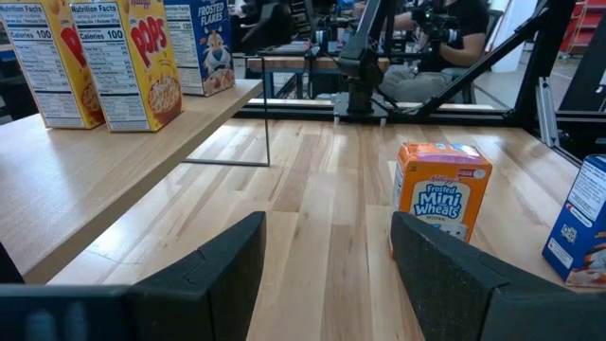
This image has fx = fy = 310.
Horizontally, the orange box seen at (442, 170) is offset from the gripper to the right.
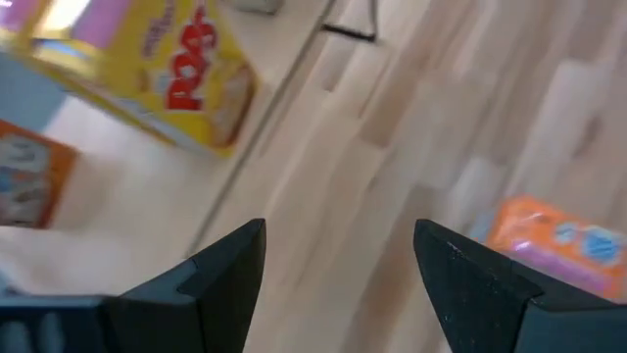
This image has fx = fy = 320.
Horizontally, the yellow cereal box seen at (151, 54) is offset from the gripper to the left.
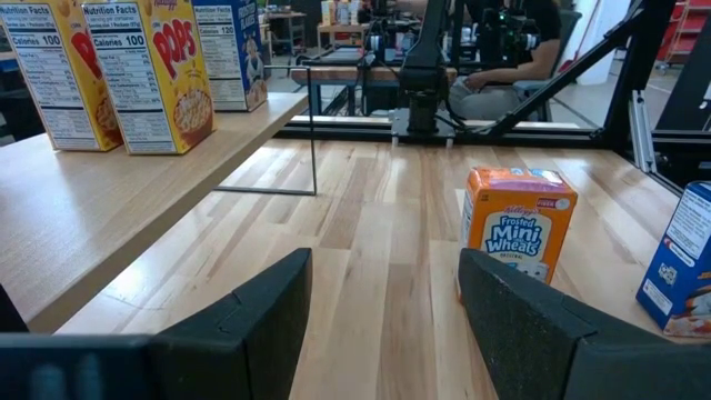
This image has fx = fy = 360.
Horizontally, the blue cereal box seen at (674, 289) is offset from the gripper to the right.
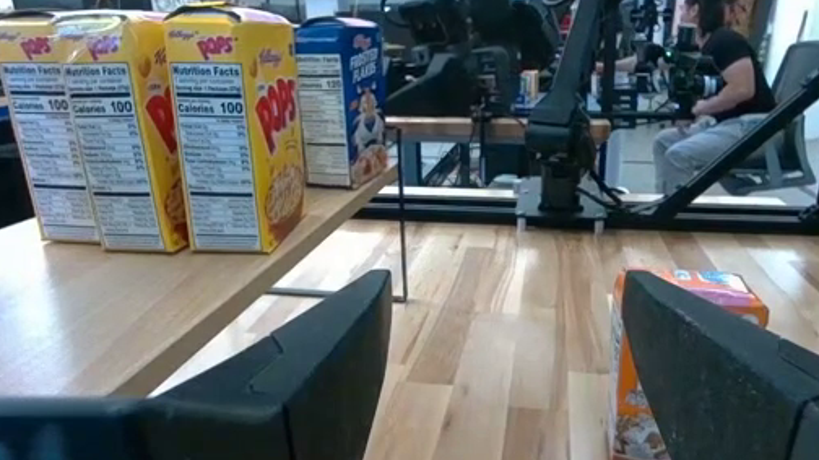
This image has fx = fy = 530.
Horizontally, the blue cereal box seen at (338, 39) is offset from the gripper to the left.
